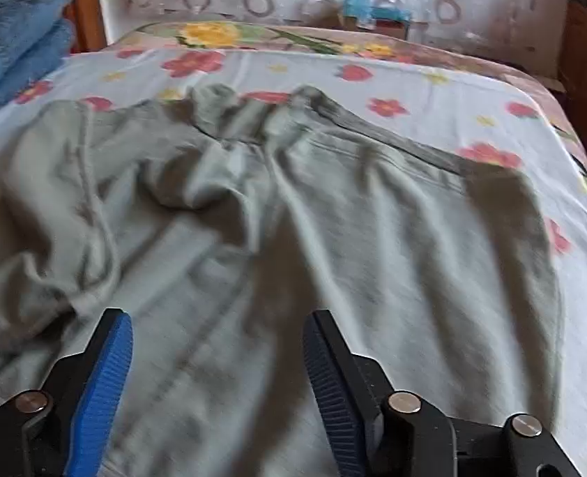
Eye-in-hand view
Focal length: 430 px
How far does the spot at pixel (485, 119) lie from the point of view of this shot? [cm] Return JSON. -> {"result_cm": 33.4}
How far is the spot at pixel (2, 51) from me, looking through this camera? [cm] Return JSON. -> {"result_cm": 34.2}
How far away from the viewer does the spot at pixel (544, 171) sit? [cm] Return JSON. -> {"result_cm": 27.8}
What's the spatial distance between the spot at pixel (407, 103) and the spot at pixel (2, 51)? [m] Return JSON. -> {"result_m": 0.393}
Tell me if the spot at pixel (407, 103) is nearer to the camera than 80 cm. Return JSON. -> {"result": true}
